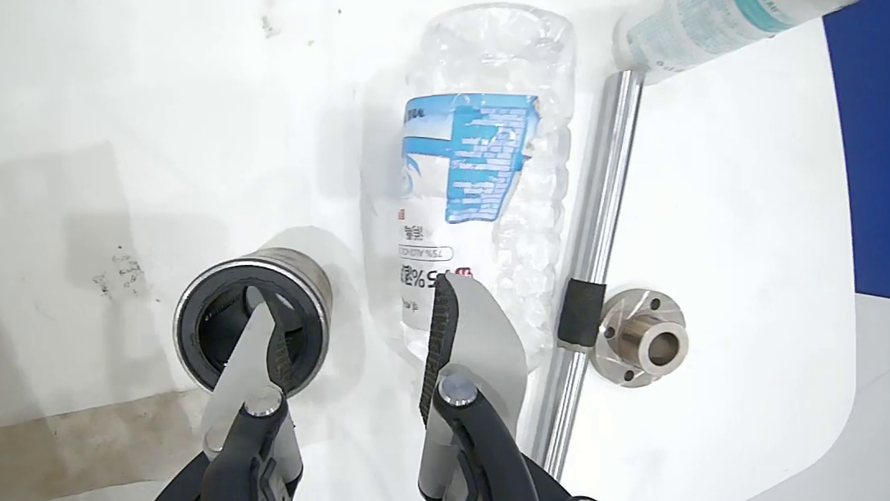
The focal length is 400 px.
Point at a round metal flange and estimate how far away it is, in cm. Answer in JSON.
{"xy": [643, 343], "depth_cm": 20.4}
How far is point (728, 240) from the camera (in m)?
0.225
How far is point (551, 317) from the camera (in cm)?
22.1
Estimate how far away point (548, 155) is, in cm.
15.3
